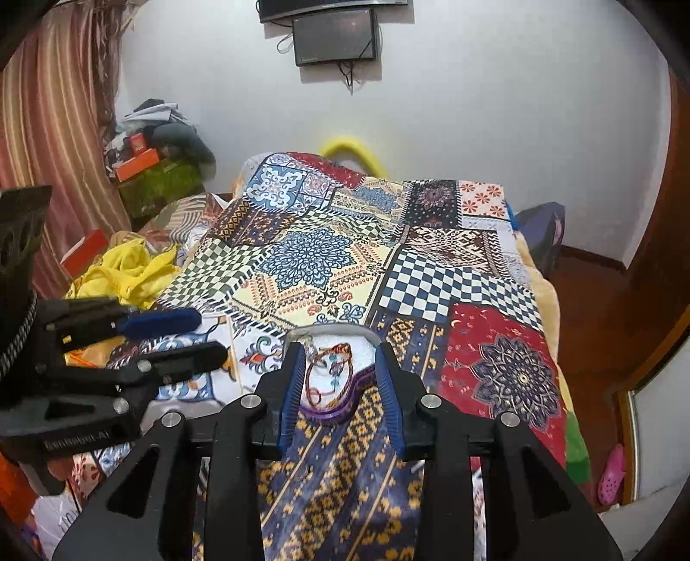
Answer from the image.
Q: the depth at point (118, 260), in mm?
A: 527 mm
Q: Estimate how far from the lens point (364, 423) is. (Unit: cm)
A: 21.0 cm
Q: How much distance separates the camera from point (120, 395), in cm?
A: 7.9 cm
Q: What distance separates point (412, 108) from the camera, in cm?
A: 103.1 cm
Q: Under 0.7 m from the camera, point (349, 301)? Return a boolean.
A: true
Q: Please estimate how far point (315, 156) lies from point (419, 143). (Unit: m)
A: 0.707 m
